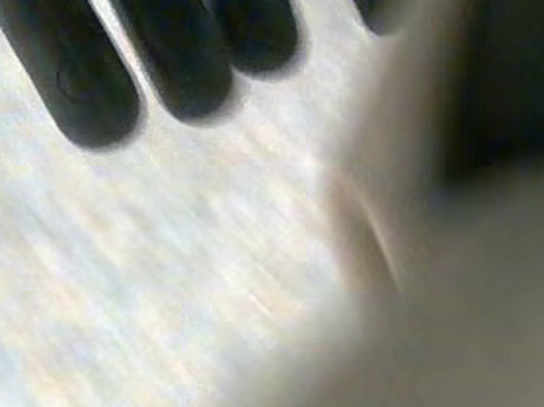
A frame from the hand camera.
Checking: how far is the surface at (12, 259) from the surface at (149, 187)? My estimate is 0.096 metres.
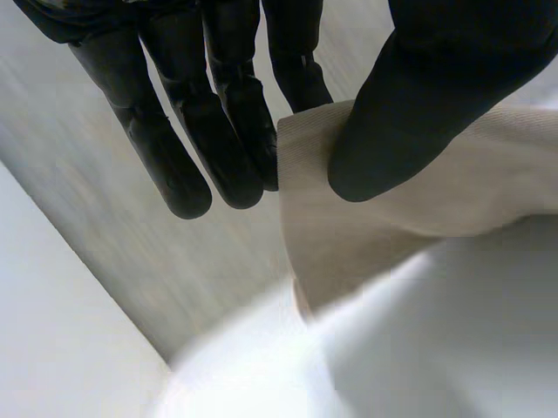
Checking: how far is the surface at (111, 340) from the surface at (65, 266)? My estimate is 0.146 metres.
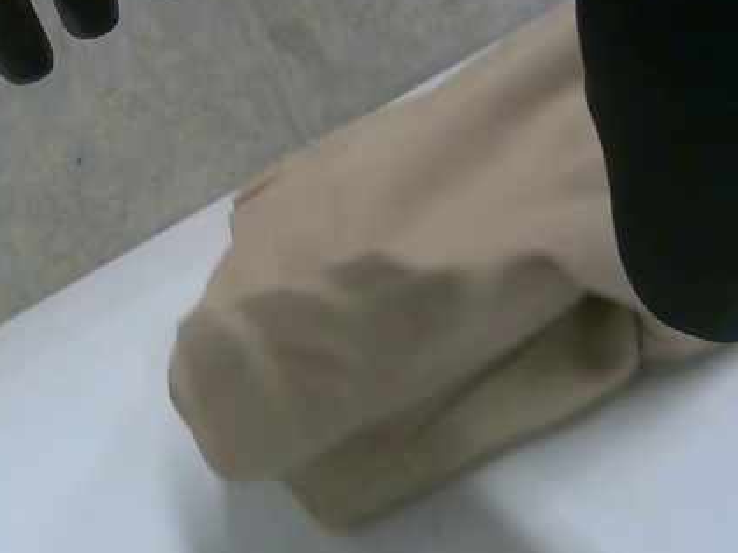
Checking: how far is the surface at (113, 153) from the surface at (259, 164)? My estimate is 0.144 metres.
